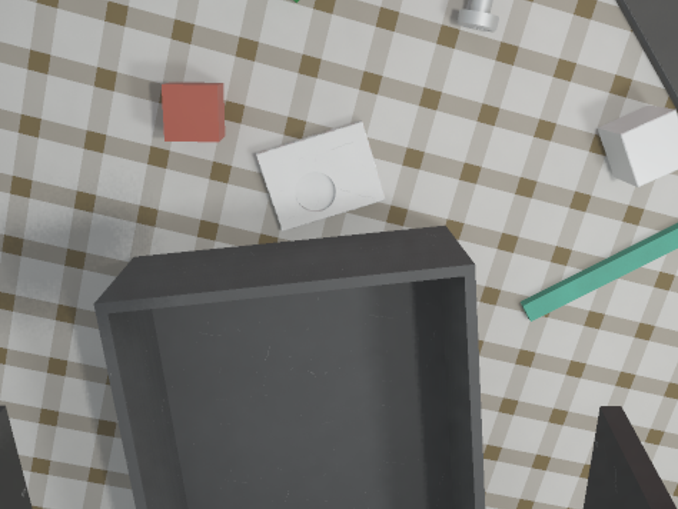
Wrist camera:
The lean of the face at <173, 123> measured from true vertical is 90 deg.
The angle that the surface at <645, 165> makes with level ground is 0 deg.
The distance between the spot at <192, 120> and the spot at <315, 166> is 3.0 inches.
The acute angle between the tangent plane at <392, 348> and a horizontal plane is 0 deg.
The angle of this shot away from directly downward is 17 deg.
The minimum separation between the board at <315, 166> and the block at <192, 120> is 0.8 inches.
